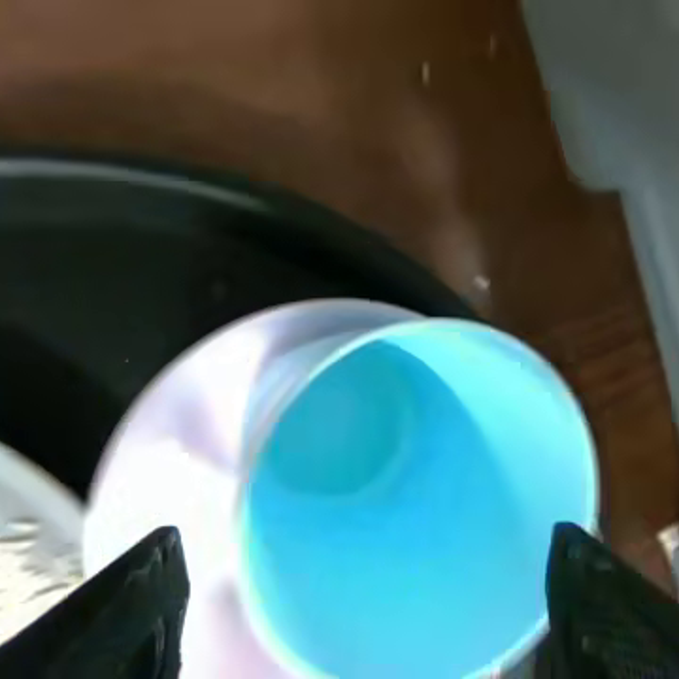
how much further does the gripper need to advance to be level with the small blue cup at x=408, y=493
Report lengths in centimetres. 9.7 centimetres.
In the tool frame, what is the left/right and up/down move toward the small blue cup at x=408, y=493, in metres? 0.013 metres to the right, 0.069 metres down.
